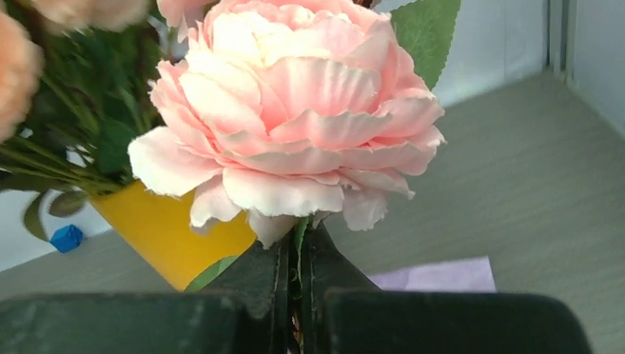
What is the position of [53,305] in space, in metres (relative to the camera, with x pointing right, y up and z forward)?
(-0.022, -0.011, 0.034)

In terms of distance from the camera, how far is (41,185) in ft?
0.800

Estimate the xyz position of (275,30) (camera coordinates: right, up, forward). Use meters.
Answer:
(-0.008, 0.033, 0.092)

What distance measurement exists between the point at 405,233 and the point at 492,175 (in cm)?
13.0

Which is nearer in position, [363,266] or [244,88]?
[244,88]

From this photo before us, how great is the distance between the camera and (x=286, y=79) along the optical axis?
0.089 m

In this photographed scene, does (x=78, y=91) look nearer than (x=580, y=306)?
Yes

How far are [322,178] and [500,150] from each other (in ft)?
1.650

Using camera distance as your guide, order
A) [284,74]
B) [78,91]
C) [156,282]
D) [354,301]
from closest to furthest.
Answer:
1. [354,301]
2. [284,74]
3. [78,91]
4. [156,282]

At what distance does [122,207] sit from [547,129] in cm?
50.2

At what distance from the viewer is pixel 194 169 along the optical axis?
3.67 inches

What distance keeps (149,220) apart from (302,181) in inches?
10.04

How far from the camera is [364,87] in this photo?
0.297ft

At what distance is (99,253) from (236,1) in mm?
736

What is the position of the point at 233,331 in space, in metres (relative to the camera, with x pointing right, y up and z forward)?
(-0.007, -0.014, 0.036)

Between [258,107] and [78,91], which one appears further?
[78,91]

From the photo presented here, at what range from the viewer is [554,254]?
0.417m

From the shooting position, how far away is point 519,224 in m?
0.455

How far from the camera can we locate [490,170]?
0.517m

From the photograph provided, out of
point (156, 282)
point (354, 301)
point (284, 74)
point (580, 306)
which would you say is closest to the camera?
point (354, 301)

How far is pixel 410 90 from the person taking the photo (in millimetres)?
97

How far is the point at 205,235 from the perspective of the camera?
13.36 inches

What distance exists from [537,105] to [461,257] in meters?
0.257
